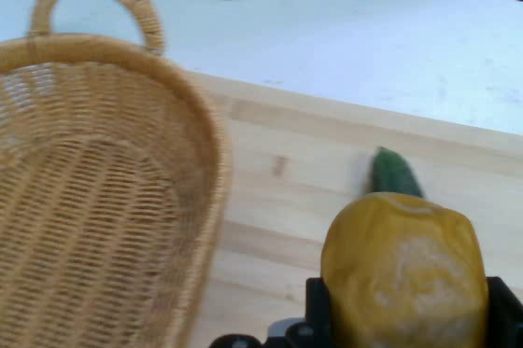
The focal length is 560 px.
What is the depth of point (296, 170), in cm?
45.5
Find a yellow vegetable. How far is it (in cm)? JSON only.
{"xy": [403, 274], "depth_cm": 16.0}
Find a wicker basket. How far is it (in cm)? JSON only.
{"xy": [115, 150], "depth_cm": 45.9}
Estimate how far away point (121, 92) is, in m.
0.455
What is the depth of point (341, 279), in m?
0.168
